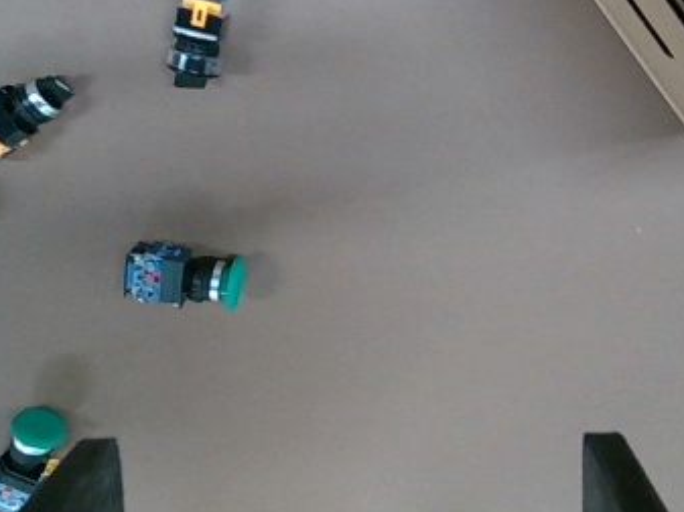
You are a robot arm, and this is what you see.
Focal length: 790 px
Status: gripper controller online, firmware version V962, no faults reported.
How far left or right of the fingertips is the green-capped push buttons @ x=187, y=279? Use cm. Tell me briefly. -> Estimate: 13.6 centimeters to the left.
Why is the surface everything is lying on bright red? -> It isn't red; it's a plain greyish-brown.
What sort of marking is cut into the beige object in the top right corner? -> Dark, narrow parallel slots
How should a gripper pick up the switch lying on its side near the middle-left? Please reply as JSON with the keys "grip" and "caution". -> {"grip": "Close the jaws on the sides of the boxy body", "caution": "Avoid pressing or pulling on the round cap"}
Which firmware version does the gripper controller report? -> V962
